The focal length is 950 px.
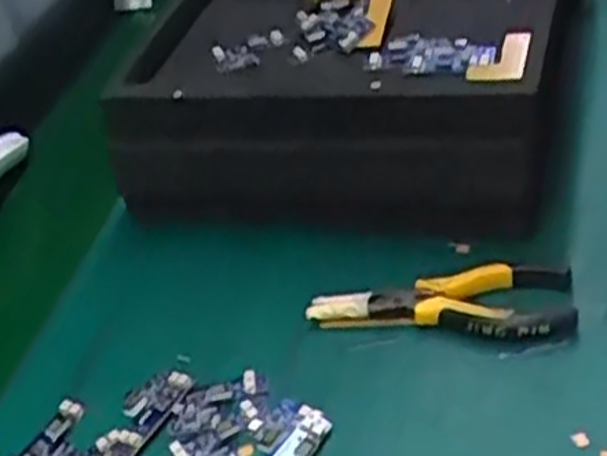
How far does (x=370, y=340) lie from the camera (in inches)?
23.03

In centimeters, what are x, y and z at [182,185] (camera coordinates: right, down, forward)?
(-8.4, -3.0, 67.1)

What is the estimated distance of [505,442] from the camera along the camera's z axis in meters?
0.502

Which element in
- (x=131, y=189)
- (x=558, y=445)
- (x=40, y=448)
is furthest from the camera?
(x=131, y=189)

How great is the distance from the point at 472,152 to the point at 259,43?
0.211 metres

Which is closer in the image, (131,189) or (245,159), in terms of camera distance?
(245,159)

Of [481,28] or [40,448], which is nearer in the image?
[40,448]

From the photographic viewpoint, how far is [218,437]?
0.543 m

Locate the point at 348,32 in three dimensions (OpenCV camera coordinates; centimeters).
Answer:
(3.3, -14.4, 69.6)

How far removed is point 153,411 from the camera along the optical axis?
0.565m

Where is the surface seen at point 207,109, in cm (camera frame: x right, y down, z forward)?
(-6.2, -7.7, 61.8)

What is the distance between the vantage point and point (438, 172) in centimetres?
59.8

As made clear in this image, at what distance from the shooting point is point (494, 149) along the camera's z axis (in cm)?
57.8

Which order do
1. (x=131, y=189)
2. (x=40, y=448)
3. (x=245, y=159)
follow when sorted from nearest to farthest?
(x=40, y=448), (x=245, y=159), (x=131, y=189)

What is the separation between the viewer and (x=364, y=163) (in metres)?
0.607

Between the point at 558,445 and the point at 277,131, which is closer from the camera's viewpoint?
the point at 558,445

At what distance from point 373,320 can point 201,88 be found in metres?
0.217

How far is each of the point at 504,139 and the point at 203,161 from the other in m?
0.205

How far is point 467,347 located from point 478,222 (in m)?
0.099

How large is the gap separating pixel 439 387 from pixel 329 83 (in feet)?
0.758

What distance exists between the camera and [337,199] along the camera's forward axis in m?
0.634

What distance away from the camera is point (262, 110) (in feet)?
1.989

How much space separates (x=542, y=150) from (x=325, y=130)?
0.463 feet
